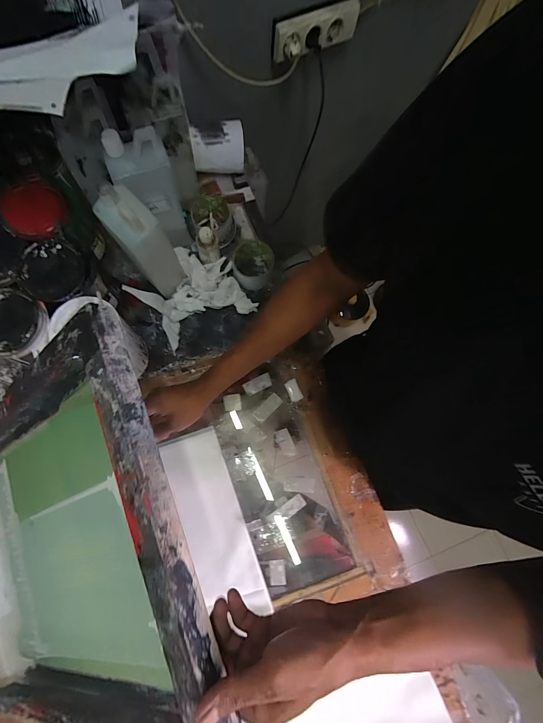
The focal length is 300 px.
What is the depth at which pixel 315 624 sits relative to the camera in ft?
0.741

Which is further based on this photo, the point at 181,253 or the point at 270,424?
the point at 181,253

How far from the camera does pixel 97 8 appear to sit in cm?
47.7

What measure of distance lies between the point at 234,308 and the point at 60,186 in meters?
0.352

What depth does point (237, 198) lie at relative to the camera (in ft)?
2.378

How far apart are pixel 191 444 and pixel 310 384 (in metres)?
0.259

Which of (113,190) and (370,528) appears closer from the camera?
(113,190)

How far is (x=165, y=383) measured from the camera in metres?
0.580

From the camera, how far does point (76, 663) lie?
1.002 ft

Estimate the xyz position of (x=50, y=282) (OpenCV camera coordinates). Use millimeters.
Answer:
(-347, -116, 458)

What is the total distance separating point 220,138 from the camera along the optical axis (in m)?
0.658

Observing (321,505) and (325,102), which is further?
(325,102)

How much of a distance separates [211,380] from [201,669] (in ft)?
1.088

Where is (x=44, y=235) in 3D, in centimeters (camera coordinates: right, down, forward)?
(-36.6, -19.3, 47.8)

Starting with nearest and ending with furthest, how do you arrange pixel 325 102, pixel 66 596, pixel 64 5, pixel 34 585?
pixel 66 596, pixel 34 585, pixel 64 5, pixel 325 102

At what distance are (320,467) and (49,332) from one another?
51.6cm

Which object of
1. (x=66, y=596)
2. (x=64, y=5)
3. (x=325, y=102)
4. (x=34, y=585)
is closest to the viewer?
(x=66, y=596)

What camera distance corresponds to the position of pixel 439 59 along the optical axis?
0.954 meters

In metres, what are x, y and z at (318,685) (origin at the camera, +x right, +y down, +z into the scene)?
(0.033, 0.238, 0.193)

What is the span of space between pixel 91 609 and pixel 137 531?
188 mm

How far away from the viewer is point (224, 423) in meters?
0.570

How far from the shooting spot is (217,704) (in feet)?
0.590

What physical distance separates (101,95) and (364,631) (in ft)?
2.400
